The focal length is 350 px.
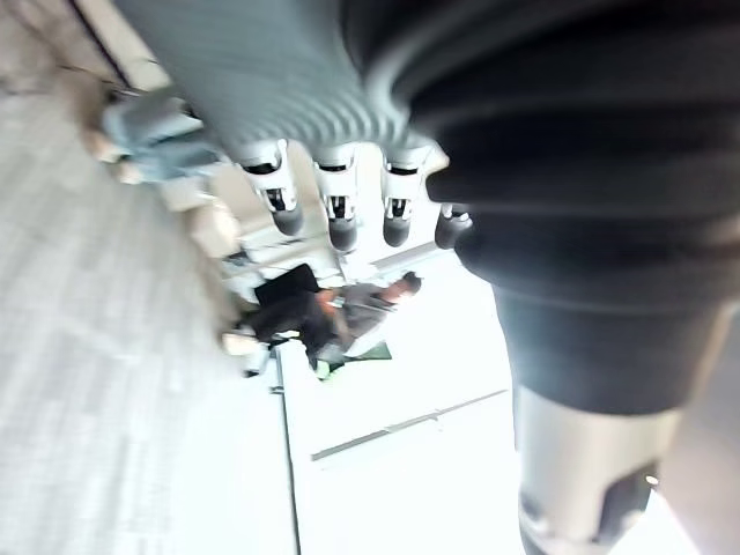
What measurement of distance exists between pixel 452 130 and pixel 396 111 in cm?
1.7

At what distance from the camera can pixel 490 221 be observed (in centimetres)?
7.6

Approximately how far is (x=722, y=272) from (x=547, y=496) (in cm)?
10.1

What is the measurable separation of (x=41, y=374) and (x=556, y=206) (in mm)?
1171

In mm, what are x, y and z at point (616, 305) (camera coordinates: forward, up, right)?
(83, -4, 57)

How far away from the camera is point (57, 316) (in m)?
0.902

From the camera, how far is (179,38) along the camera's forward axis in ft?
0.214

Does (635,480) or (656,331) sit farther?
(635,480)

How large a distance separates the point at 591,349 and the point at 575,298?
0.069 ft

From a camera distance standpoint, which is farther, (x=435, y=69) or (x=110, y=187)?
(x=110, y=187)

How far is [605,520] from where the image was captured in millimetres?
125

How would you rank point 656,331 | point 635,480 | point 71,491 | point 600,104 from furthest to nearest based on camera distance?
point 71,491 > point 635,480 > point 656,331 > point 600,104

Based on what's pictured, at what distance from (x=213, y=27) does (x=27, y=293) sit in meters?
1.168

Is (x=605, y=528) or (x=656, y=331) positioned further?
(x=605, y=528)

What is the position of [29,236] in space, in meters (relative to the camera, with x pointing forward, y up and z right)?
(0.900, 0.141, -0.917)

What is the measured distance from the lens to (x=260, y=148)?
103mm

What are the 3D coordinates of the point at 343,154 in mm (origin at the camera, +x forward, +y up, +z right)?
(123, 48, -13)

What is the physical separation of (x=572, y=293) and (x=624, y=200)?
2.7 centimetres

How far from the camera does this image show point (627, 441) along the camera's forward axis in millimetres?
108

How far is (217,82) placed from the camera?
76 mm

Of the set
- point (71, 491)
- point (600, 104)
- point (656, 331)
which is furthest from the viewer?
point (71, 491)

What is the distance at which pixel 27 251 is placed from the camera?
2.910 ft

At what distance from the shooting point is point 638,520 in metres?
0.124
